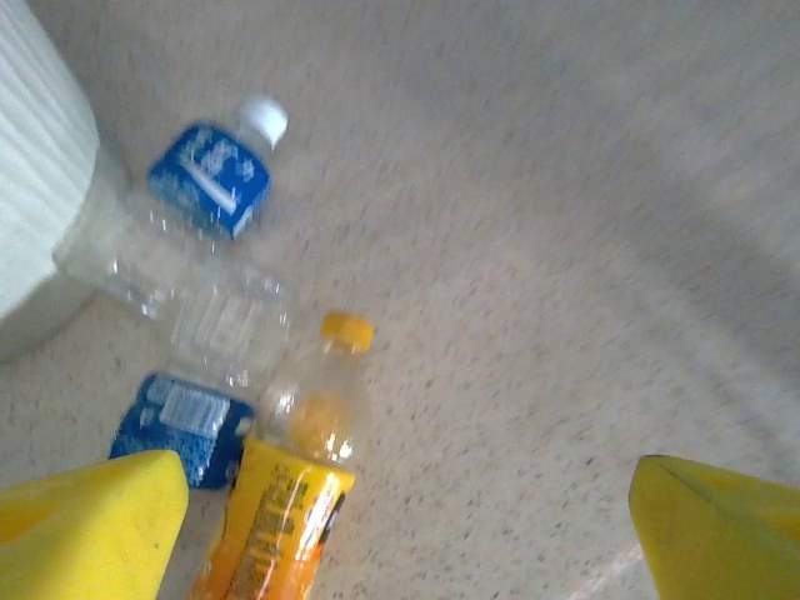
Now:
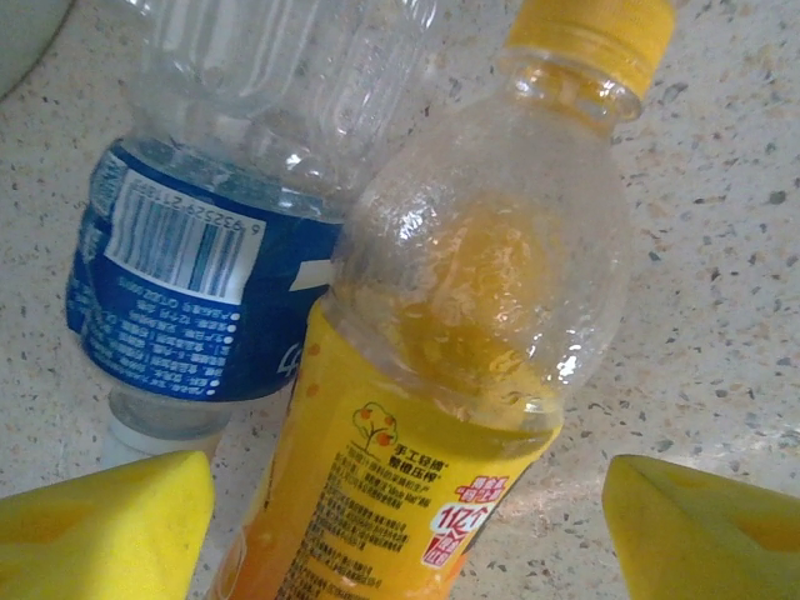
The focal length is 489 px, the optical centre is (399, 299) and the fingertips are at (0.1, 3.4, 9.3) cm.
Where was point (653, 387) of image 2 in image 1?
[398, 472]
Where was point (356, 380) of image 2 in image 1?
[271, 456]
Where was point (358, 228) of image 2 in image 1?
[266, 401]
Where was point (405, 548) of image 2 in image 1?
[293, 533]
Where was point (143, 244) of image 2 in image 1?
[179, 414]
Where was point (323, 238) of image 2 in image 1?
[248, 409]
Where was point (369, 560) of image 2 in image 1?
[278, 542]
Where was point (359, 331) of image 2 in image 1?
[271, 439]
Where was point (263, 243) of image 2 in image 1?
[228, 411]
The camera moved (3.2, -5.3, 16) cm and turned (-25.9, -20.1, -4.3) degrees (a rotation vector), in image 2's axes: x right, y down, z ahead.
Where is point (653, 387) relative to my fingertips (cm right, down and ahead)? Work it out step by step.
Match in image 1: (398, 472)
Lens distortion: small
With the camera's turn undone = (398, 472) rotated by (25.9, 20.1, 4.3) degrees = (570, 251)
Shift in y = 251 − 387 = -136 px
Pixels from centre = 251 − 299 = -48 px
Depth = (focal length × move down − pixels from centre × move ahead) / shift = (489 × (-5.3) − (-48) × 16) / (-136) = (-2591.7 − (-768)) / (-136) = -1823.7 / (-136) = 13.4 cm
Right of the camera = (x − centre x) × depth / focal length = (653 − 399) × 13.4 / 489 = 7.0 cm
Down from the camera = (y − centre y) × depth / focal length = (387 − 299) × 13.4 / 489 = 2.4 cm
From the fingertips = (right, down, depth) − fingertips = (7.0, 2.4, 13.4) − (0.1, 3.4, 9.3) = (6.9, -1.0, 4.1) cm
Would the fingertips close on that exact spot? no
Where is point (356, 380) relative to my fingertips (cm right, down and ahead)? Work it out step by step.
Match in image 1: (271, 456)
Lens distortion: small
With the camera's turn undone = (271, 456) rotated by (25.9, 20.1, 4.3) degrees = (447, 223)
Shift in y = 223 − 380 = -157 px
Pixels from centre = 223 − 299 = -76 px
Depth = (focal length × move down − pixels from centre × move ahead) / shift = (489 × (-5.3) − (-76) × 16) / (-157) = (-2591.7 − (-1216)) / (-157) = -1375.7 / (-157) = 8.8 cm
Right of the camera = (x − centre x) × depth / focal length = (356 − 399) × 8.8 / 489 = -0.8 cm
Down from the camera = (y − centre y) × depth / focal length = (380 − 299) × 8.8 / 489 = 1.5 cm
From the fingertips = (right, down, depth) − fingertips = (-0.8, 1.5, 8.8) − (0.1, 3.4, 9.3) = (-0.9, -1.9, -0.5) cm
Would the fingertips close on that exact spot? no
